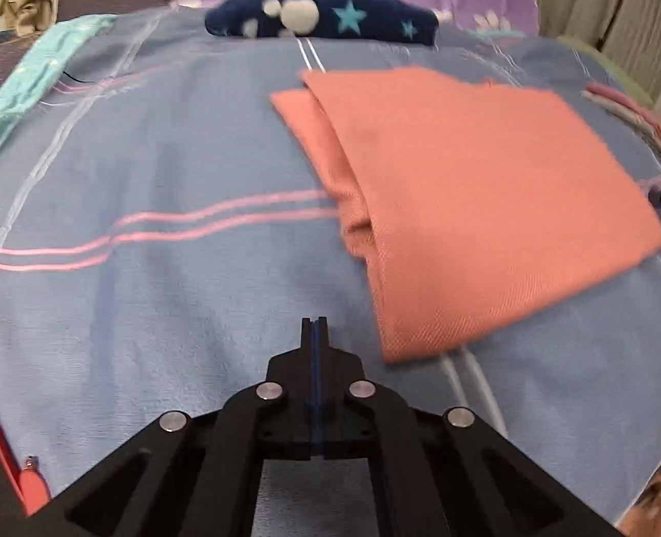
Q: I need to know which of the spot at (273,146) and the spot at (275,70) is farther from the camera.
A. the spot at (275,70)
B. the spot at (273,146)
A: A
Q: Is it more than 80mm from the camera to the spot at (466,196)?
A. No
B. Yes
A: B
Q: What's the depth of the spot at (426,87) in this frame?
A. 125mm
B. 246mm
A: B
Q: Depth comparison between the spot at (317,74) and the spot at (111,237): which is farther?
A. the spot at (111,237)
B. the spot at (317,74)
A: B
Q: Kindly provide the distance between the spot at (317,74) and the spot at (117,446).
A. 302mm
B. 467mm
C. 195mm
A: A
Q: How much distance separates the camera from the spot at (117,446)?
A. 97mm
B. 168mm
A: A
